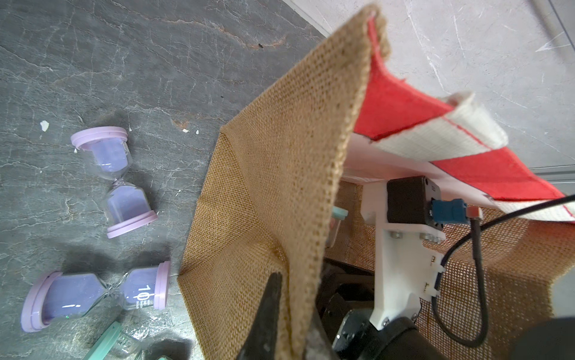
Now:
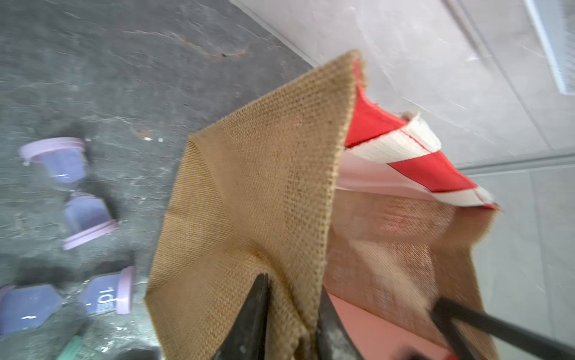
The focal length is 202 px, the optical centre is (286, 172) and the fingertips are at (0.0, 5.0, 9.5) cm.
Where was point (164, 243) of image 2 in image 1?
[196, 229]
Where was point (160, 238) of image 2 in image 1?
[192, 224]
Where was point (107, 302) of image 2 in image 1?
[145, 299]
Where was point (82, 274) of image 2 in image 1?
[122, 263]
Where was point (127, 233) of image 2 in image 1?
[164, 225]
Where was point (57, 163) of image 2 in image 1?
[103, 152]
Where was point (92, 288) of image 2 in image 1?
[132, 280]
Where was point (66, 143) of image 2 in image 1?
[111, 132]
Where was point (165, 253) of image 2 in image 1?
[196, 239]
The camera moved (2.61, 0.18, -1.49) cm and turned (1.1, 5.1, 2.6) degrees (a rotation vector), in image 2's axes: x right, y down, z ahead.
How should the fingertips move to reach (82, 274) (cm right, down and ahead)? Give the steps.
In image 1: (122, 263)
Lens distortion: small
With the camera's turn undone = (122, 263) rotated by (-1.1, -5.1, -2.6) degrees = (93, 284)
Shift in x = 93 − 82 = 11 px
Pixels from centre = 93 − 286 = -193 px
Depth = (focal length × move right − pixels from centre × move ahead) / shift = (202 × 2.61 − (-193) × (-1.49)) / 11 = (527.22 − 287.57) / 11 = 239.65 / 11 = 21.8 cm
Right of the camera ≈ -22.2 cm
Down from the camera ≈ 10.3 cm
From the fingertips = (right, down, depth) − fingertips = (-22.2, 10.3, 21.8) − (0.0, 5.0, 9.5) = (-22.2, 5.3, 12.3) cm
Between the fingers? no
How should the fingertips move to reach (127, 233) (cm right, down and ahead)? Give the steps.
In image 1: (164, 225)
Lens distortion: small
With the camera's turn undone = (164, 225) rotated by (-1.1, -5.1, -2.6) degrees = (140, 239)
Shift in x = 140 − 127 = 13 px
Pixels from centre = 140 − 286 = -146 px
Depth = (focal length × move right − pixels from centre × move ahead) / shift = (202 × 2.61 − (-146) × (-1.49)) / 13 = (527.22 − 217.54) / 13 = 309.68 / 13 = 23.8 cm
Right of the camera ≈ -18.8 cm
Down from the camera ≈ 6.8 cm
From the fingertips = (right, down, depth) − fingertips = (-18.8, 6.8, 23.8) − (0.0, 5.0, 9.5) = (-18.8, 1.8, 14.3) cm
Between the fingers? no
